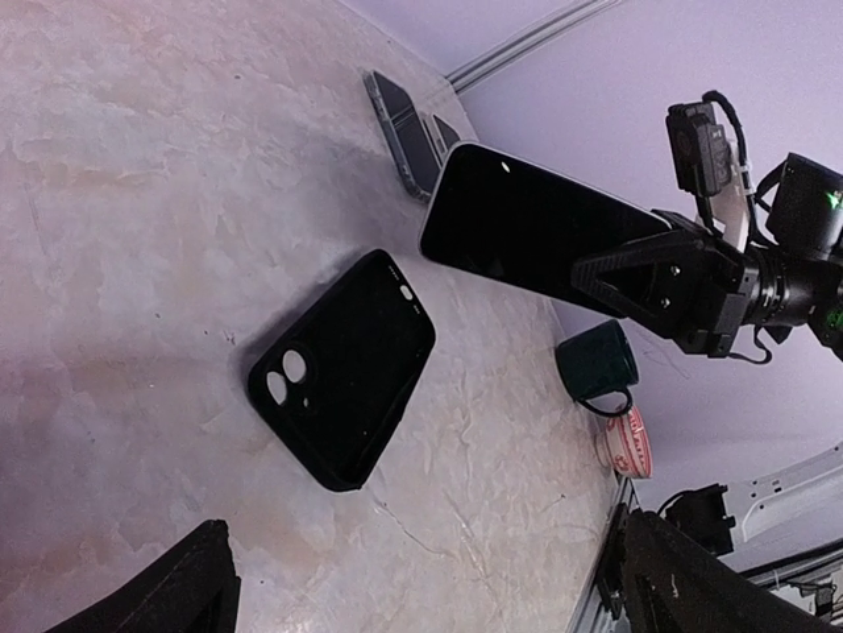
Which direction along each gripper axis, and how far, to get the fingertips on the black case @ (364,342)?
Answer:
It's 3.4 centimeters to the left, 4.1 centimeters down and 16.9 centimeters forward in the gripper's frame.
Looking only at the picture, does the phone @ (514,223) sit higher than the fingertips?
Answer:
Yes.
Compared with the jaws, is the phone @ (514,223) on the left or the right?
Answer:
Looks like right.
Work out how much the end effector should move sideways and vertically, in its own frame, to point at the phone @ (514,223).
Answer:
The alignment correction needed for the phone @ (514,223) in the gripper's frame is 4.9 centimeters to the right and 2.5 centimeters up.
